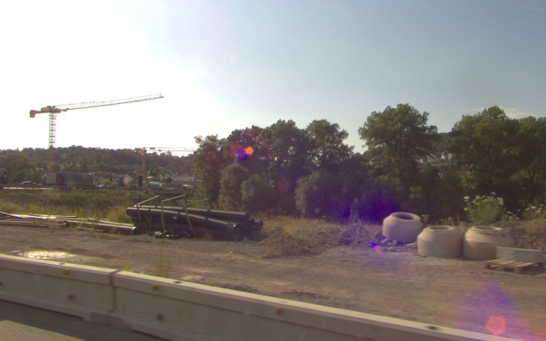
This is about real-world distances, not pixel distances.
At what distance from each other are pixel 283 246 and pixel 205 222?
4.03 m

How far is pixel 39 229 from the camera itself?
17.8m

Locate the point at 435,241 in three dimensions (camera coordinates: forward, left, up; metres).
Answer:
(10.22, -4.42, -1.86)

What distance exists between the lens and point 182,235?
1544 centimetres

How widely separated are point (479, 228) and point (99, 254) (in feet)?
34.2

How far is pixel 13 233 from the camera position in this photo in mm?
15588

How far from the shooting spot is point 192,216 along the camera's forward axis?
15130 mm

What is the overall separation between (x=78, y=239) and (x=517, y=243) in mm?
14086

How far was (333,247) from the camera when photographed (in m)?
12.2

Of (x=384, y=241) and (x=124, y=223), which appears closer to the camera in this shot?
(x=384, y=241)

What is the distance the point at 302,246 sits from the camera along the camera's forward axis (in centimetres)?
1117

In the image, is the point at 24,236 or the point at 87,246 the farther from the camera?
the point at 24,236

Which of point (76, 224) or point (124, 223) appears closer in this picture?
point (124, 223)

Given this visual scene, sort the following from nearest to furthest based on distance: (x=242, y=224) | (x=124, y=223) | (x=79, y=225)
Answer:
1. (x=242, y=224)
2. (x=124, y=223)
3. (x=79, y=225)

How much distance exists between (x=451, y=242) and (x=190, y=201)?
11962mm

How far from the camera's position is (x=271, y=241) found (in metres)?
12.3

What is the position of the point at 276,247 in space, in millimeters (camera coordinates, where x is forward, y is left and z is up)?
(11813, -124, -2255)

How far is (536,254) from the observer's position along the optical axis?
812 cm

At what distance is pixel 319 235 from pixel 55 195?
84.4 meters

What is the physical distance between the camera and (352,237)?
12.8 meters

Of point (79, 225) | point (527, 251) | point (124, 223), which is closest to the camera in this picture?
point (527, 251)

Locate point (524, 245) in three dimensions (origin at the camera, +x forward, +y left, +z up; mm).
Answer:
(10081, -6884, -1982)

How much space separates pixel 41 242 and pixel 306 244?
337 inches
